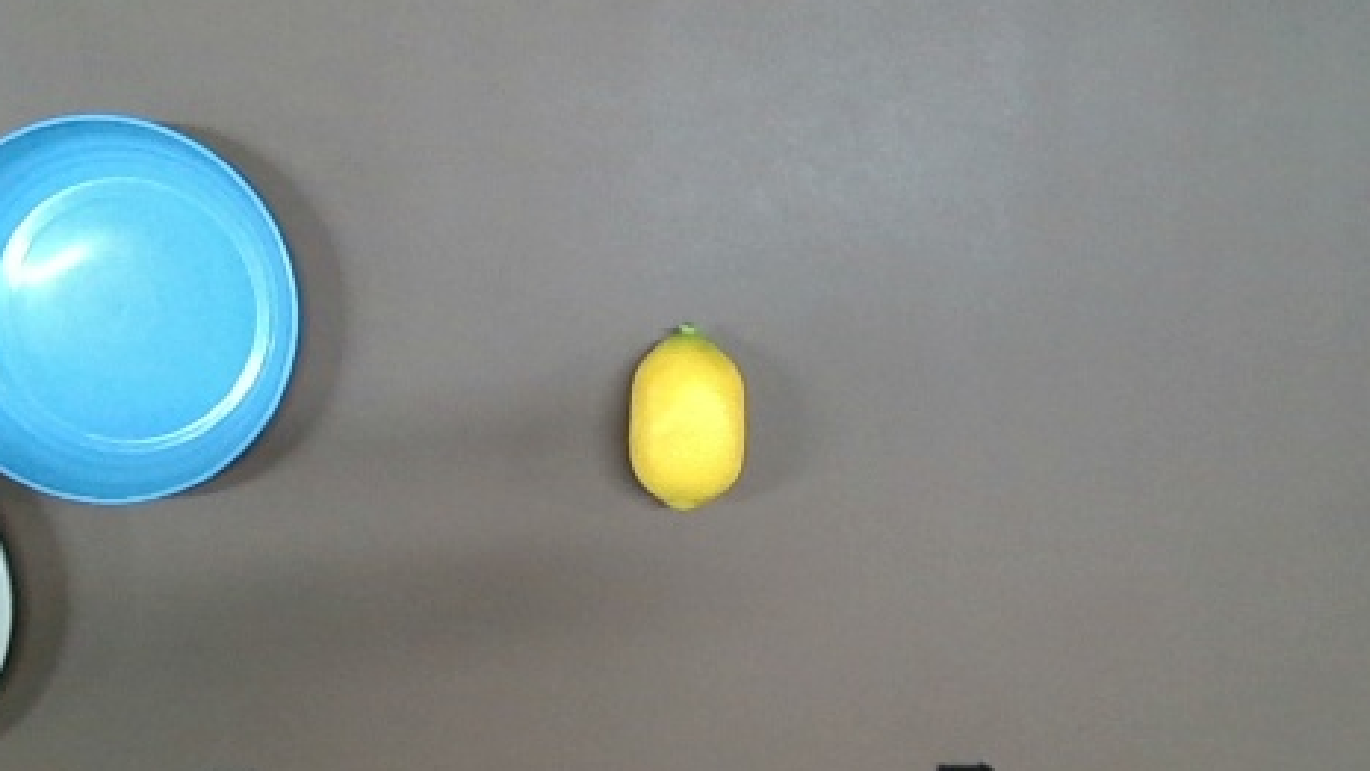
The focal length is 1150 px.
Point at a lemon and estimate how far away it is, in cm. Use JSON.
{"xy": [686, 385], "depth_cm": 55.8}
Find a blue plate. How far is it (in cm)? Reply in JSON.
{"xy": [101, 276], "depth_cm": 59.3}
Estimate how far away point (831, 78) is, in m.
0.600
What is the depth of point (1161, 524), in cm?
62.7
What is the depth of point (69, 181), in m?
0.585
